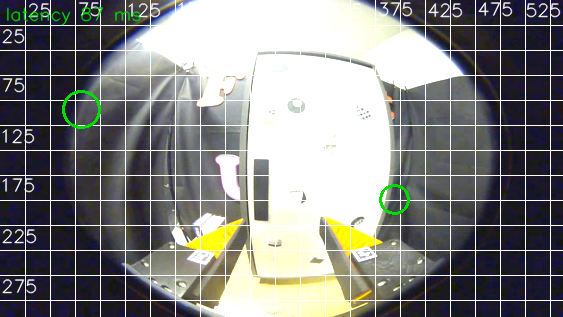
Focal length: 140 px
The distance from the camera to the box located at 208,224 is 52.2 centimeters.
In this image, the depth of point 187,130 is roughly 71.4 centimeters.
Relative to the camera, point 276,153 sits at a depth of 28.9 centimeters.
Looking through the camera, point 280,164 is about 29.1 centimeters away.
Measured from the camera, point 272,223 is 30.3 centimeters away.
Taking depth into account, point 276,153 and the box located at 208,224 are 51.8 centimeters apart.
